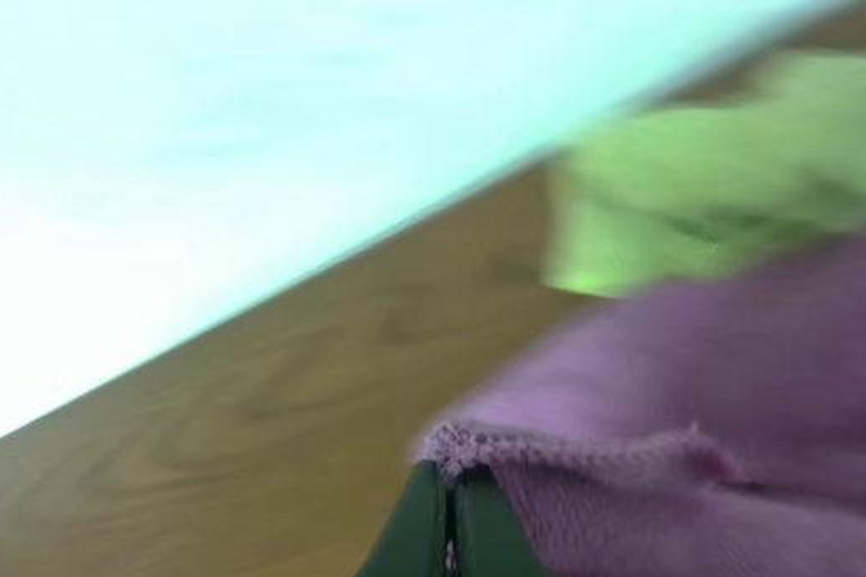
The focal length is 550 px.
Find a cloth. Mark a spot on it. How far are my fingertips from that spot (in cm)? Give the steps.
Where the fingertips would meet: pixel (442, 500), depth ~ 9.5 cm
Cloth: pixel (702, 187), depth ~ 26.8 cm
Forward = object depth - fingertip depth = 26.8 - 9.5 = 17.3 cm
Right of the fingertips ~ 12.8 cm
Down from the fingertips ~ -9.0 cm
Distance = sqrt(forward**2 + right**2 + down**2) = sqrt(17.3**2 + 12.8**2 + (-9.0)**2) = 23.3 cm
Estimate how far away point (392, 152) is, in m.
0.389
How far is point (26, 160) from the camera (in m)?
0.379
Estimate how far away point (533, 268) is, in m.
0.363
